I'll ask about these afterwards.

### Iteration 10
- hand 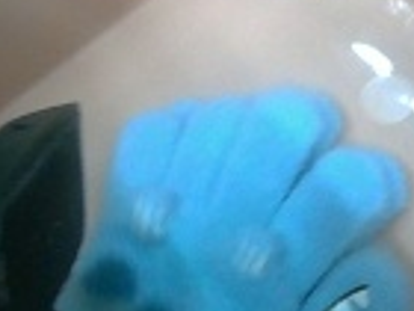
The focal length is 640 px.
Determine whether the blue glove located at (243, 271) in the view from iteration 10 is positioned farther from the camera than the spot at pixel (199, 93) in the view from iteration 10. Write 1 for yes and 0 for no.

0


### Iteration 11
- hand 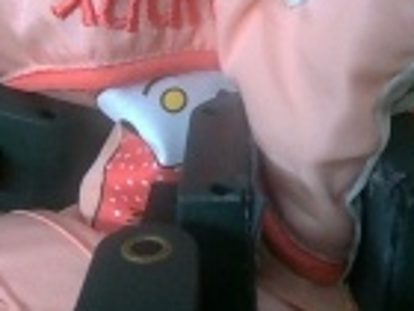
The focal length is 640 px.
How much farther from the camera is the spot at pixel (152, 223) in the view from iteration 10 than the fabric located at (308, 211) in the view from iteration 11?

0.071 m

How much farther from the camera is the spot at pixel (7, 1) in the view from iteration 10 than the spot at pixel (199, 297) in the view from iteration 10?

0.039 m

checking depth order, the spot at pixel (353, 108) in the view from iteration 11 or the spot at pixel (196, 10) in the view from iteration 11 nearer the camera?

The spot at pixel (353, 108) in the view from iteration 11

